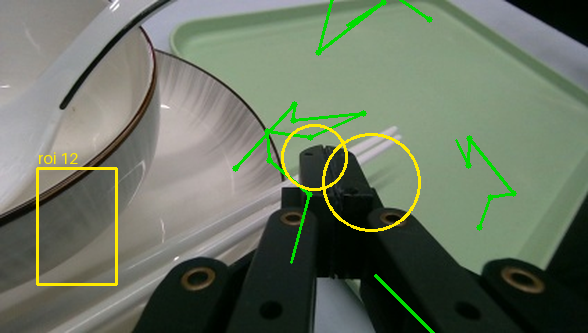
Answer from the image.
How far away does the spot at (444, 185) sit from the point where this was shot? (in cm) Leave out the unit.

20.3

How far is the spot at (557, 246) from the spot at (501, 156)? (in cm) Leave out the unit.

7.7

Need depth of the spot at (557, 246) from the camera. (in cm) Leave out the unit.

18.8

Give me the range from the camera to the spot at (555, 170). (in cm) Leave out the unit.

24.5

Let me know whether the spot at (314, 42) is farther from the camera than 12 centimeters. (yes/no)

yes

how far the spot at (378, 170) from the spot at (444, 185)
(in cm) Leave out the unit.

4.8

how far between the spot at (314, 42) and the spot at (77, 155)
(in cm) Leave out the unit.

20.5

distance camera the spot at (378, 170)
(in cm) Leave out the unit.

19.6

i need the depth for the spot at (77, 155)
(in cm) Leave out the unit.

13.9

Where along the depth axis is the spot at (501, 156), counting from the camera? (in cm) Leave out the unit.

23.9

